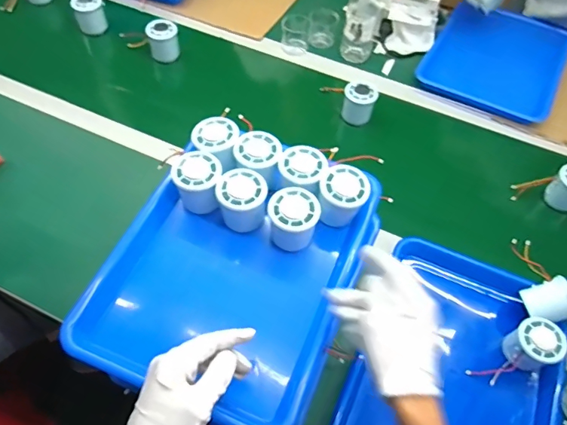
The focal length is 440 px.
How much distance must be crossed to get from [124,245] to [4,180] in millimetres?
400

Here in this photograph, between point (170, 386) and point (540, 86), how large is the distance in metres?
0.894

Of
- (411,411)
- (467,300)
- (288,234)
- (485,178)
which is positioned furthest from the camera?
(485,178)

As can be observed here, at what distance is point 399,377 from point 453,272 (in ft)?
1.083

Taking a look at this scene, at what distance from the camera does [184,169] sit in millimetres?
520

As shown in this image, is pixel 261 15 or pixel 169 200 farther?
pixel 261 15

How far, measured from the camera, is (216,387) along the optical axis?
35.5 centimetres

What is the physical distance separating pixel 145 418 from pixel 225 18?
1.176m

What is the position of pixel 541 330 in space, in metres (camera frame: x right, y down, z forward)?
(0.324, 0.149, 0.551)

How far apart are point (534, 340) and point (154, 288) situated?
1.545ft

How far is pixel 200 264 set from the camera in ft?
1.764

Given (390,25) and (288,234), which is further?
(390,25)

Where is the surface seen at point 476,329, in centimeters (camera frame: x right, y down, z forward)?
(26.7, 16.3, 60.6)

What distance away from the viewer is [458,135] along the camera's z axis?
1.265 m

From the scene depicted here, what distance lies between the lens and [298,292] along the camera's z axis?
0.536 m

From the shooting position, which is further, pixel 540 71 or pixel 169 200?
pixel 540 71

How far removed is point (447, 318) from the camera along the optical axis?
60.6 centimetres

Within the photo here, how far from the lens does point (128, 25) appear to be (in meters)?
1.029

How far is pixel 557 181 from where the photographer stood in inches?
28.24

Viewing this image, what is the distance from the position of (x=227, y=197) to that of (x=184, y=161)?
0.234ft

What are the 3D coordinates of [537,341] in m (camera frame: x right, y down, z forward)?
(0.314, 0.161, 0.541)

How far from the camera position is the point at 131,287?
1.685 ft

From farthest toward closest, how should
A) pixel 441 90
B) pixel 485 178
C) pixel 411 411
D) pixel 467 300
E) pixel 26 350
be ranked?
pixel 485 178 > pixel 26 350 > pixel 441 90 > pixel 467 300 > pixel 411 411
